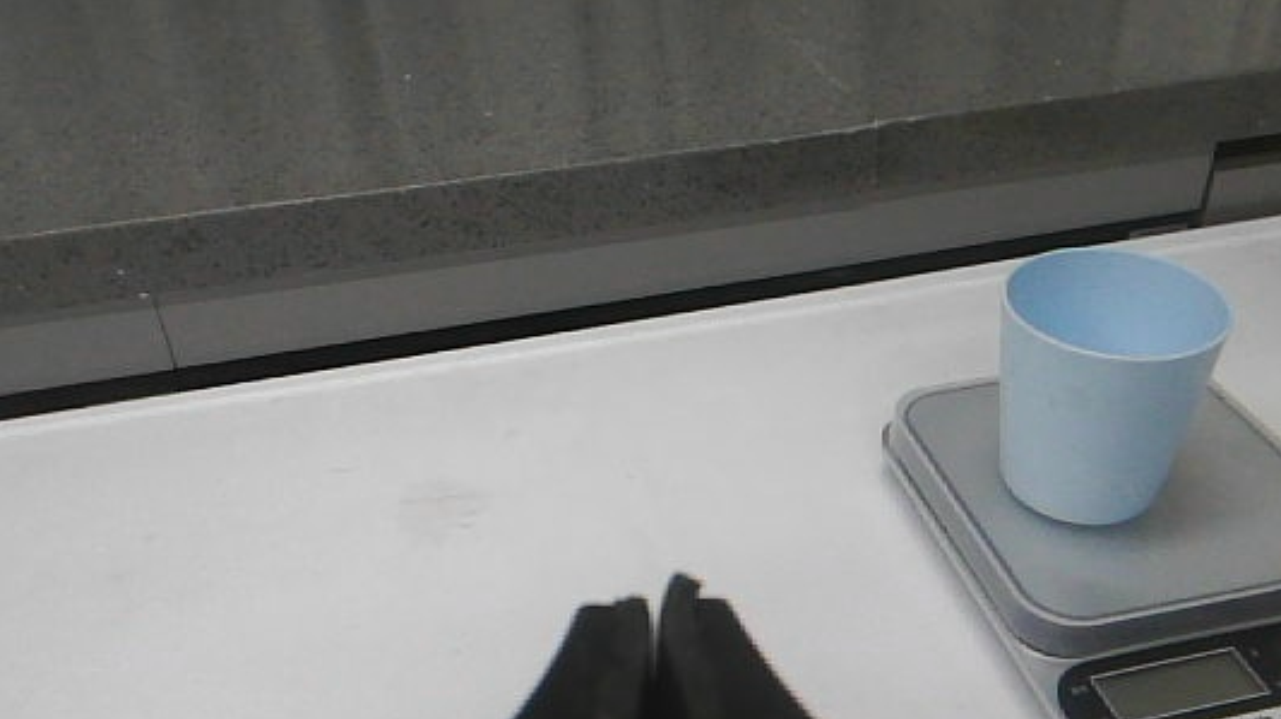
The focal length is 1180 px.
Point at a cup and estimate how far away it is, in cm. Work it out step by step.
Location: (1106, 381)
Edges: (1115, 251), (1115, 523)
Span in the image = 523 − 251 = 272 px
Physical span ≈ 10.1 cm
Distance = focal length × physical span ÷ span in the image = 1180 × 10.1 ÷ 272 = 43.8 cm
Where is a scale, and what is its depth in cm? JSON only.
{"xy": [1272, 510], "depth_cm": 44.8}
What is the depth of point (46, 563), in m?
0.504
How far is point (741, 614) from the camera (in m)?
0.465
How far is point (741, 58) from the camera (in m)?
0.702
